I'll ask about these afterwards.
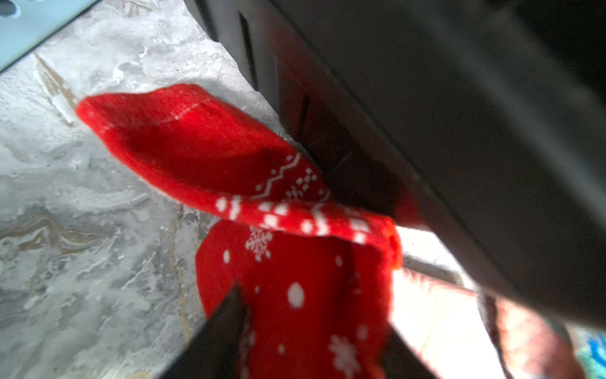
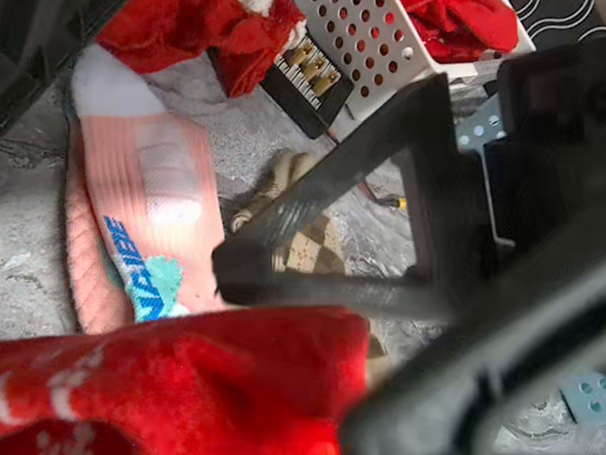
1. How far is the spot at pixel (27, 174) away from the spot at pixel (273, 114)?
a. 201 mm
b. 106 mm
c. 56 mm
a
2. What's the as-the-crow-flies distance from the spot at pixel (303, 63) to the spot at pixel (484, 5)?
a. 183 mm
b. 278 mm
a
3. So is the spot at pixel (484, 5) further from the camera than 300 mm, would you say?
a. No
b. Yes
b
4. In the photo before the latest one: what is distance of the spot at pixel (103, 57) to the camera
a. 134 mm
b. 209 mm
a
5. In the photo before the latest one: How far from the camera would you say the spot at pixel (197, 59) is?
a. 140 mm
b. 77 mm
a
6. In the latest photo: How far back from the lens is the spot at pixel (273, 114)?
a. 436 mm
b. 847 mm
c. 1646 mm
a
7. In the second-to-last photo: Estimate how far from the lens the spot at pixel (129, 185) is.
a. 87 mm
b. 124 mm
b
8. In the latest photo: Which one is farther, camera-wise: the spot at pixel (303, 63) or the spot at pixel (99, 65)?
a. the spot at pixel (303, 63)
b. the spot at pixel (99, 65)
a
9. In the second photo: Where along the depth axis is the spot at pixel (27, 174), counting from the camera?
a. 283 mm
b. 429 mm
a
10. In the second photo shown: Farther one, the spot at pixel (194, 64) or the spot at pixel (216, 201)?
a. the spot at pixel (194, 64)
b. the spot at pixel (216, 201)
a
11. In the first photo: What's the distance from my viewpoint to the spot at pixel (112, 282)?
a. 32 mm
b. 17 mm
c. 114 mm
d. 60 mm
c
